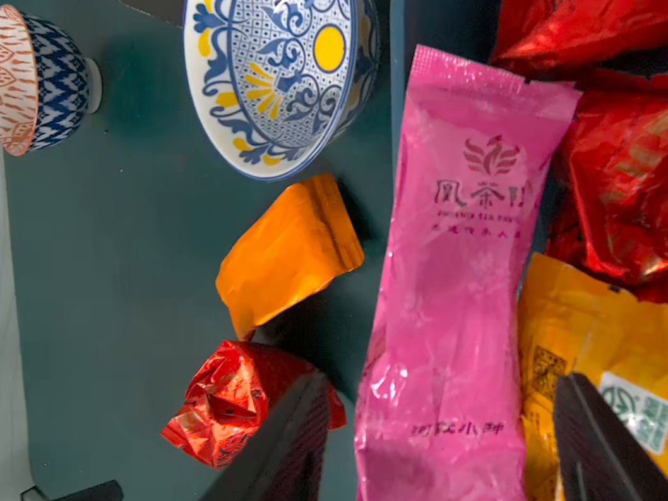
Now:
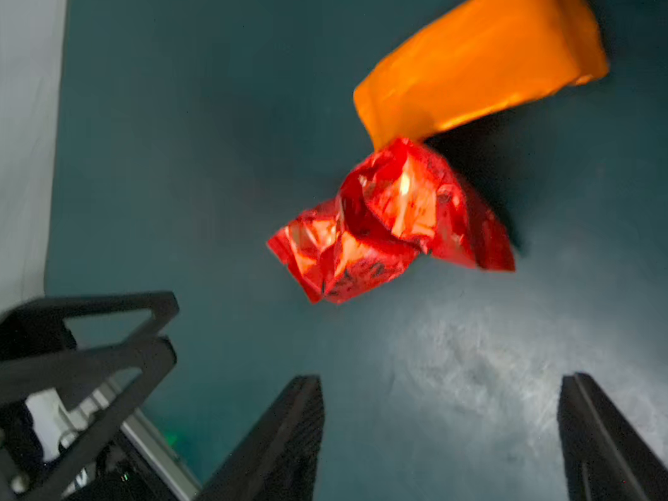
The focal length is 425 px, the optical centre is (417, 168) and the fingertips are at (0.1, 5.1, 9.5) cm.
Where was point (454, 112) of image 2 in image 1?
[267, 309]
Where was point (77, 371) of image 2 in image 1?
out of view
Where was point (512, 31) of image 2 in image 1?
[290, 241]
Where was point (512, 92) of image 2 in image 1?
[297, 292]
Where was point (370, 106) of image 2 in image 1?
[225, 295]
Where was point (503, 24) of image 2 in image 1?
[284, 235]
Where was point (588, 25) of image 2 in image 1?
[345, 225]
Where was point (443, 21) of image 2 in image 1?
[253, 228]
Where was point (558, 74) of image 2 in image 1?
[323, 275]
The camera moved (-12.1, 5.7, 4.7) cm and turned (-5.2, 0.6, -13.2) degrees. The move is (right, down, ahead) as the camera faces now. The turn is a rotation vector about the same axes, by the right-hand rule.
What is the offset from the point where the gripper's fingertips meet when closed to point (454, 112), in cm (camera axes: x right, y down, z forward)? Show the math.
Same point in image 1: (267, 309)
Lens distortion: small
With the camera's turn undone = (267, 309) rotated by (5.2, -0.6, 13.2) degrees = (242, 231)
Disparity in x = 242 - 454 = -212 px
Pixels from centre = 242 - 417 = -175 px
Depth = (focal length * move right - pixels from centre * move ahead) / disparity = (425 * (-12.1) - (-175) * 4.7) / (-212) = (-5142.5 - (-822.5)) / (-212) = -4320 / (-212) = 20.4 cm
Right of the camera ≈ 1.8 cm
Down from the camera ≈ -2.5 cm
From the fingertips = (right, down, depth) - fingertips = (1.8, -2.5, 20.4) - (0.1, 5.1, 9.5) = (1.7, -7.6, 10.9) cm
Between the fingers? no
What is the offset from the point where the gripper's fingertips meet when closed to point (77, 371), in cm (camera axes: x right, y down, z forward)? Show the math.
Same point in image 1: out of view, so can't triangulate
Depth ≈ 17.4 cm
Right of the camera ≈ -14.0 cm
Down from the camera ≈ 7.8 cm
From the fingertips = (right, down, depth) - fingertips = (-14.0, 7.8, 17.4) - (0.1, 5.1, 9.5) = (-14.1, 2.7, 7.9) cm
Between the fingers? no
